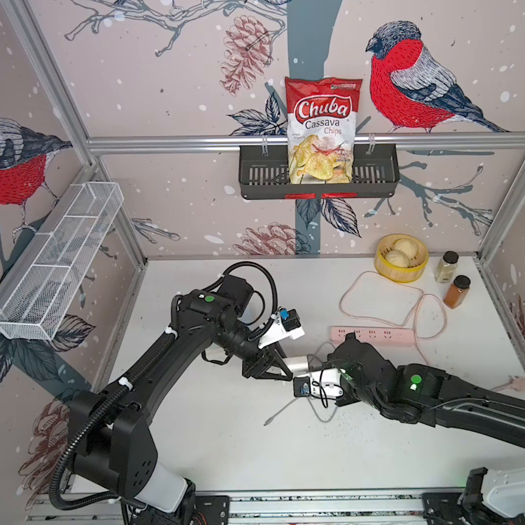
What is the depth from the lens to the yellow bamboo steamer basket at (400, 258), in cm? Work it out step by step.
Actual span ≈ 17.9 cm
Edge pixels: (374, 258), (427, 258)
Apparent span = 427 − 374 = 53 px
Focal length ≈ 360 px
Depth = focal length × actual span / apparent span = 360 × 17.9 / 53 = 121.6 cm
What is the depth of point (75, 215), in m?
0.871
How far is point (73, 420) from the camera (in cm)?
43.4
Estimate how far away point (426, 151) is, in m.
1.019
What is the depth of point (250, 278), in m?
0.733
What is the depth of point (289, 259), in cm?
125.7
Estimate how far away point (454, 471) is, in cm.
80.8
